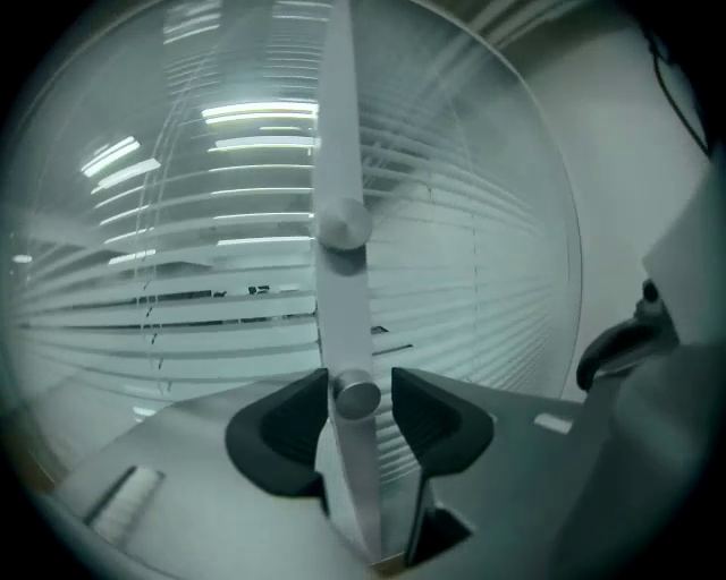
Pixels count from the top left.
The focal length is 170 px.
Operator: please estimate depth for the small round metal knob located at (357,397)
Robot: 0.101 m.
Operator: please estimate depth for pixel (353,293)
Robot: 0.100 m.
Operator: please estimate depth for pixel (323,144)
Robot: 0.096 m.
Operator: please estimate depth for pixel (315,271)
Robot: 0.093 m.
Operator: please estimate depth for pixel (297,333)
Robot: 0.123 m.
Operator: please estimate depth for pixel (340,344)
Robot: 0.099 m.
